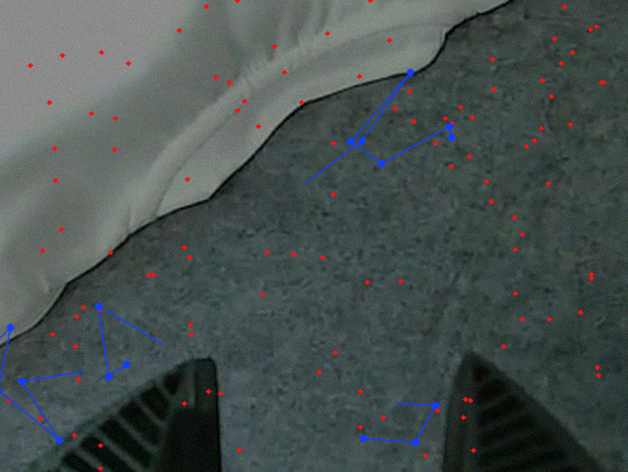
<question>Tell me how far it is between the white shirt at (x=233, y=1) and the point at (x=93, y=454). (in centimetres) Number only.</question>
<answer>21.6</answer>
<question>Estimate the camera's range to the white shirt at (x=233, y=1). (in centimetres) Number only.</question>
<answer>29.2</answer>
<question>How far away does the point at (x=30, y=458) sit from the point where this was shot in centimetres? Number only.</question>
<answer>30.0</answer>
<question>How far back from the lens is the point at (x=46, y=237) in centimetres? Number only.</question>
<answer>30.0</answer>
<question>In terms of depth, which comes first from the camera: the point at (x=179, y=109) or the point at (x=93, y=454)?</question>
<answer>point at (x=93, y=454)</answer>
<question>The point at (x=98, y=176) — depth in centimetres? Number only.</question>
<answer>30.2</answer>
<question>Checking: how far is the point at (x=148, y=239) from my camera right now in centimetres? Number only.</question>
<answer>31.9</answer>
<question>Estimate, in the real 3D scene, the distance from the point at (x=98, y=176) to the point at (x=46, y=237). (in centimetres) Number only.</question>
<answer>2.9</answer>
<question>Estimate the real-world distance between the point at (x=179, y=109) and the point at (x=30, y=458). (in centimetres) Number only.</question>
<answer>13.9</answer>
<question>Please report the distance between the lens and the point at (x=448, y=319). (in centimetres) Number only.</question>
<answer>29.1</answer>
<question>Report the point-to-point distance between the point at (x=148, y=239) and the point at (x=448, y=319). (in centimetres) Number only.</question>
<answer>11.7</answer>
